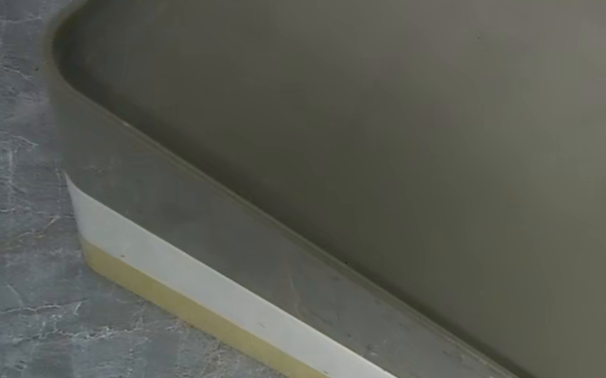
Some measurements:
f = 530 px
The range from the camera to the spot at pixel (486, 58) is 18.1 centimetres.
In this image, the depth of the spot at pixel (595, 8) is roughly 20.8 centimetres.
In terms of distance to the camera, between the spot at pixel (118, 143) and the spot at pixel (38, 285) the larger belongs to the spot at pixel (38, 285).
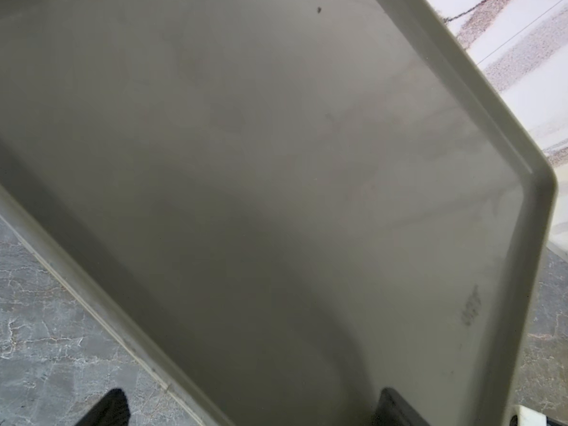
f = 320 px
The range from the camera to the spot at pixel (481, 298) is 14.7 centimetres.
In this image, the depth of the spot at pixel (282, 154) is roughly 11.8 centimetres.
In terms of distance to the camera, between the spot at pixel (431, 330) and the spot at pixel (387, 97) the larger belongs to the spot at pixel (387, 97).
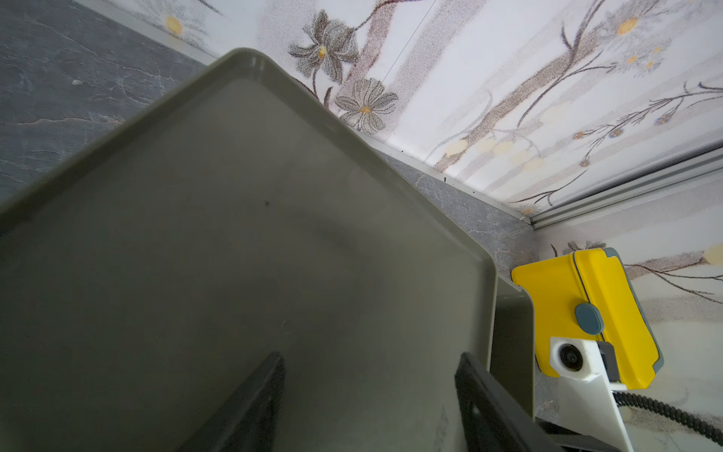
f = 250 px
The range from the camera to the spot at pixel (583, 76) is 39.1 centimetres.
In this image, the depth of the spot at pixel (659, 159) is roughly 53.5 centimetres.
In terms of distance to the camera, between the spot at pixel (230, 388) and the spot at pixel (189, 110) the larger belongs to the spot at pixel (189, 110).
